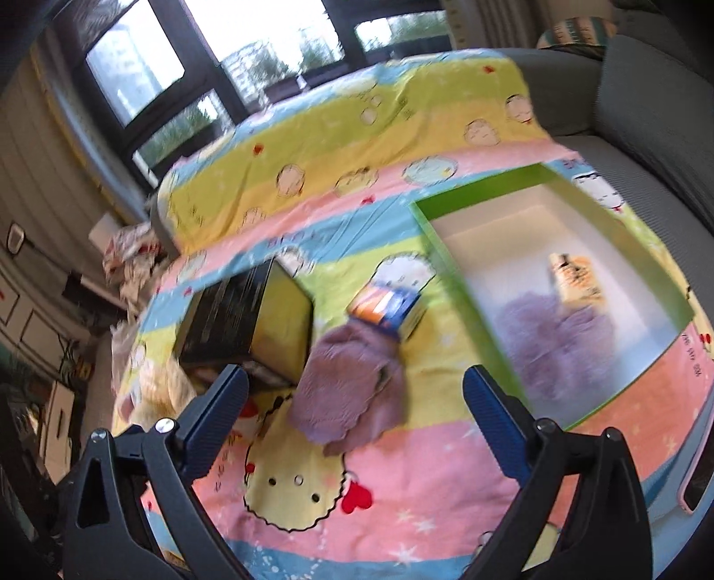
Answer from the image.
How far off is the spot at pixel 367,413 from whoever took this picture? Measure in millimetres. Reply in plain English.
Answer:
228 millimeters.
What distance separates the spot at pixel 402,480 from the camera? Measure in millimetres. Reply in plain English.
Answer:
Approximately 186 millimeters.
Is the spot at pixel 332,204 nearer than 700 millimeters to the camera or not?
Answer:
Yes
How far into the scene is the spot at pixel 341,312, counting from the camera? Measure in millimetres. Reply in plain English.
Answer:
Close to 326 millimeters.
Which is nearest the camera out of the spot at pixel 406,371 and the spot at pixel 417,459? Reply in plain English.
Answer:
I'd say the spot at pixel 417,459.
